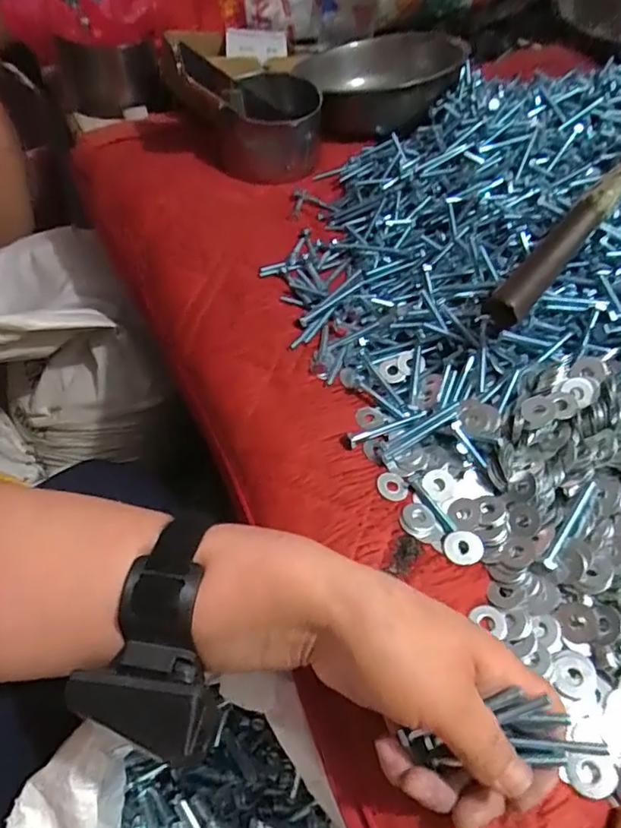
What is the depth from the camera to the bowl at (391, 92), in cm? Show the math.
Opposite edges: (306, 79), (463, 40)
Physical size across the view: about 21.5 cm
Size in pixels = sqrt((463 - 306)^2 + (79 - 40)^2) = 162 px
Focal length: about 560 px
Distance from the camera = focal length * physical size / size in pixels = 560 * 21.5 / 162 = 74.3 cm
